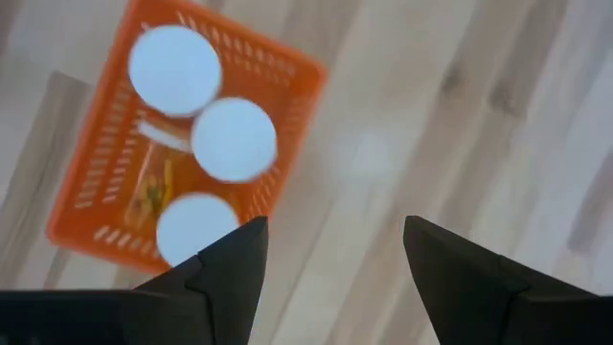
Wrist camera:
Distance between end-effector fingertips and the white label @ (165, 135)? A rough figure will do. Approximately 16 cm
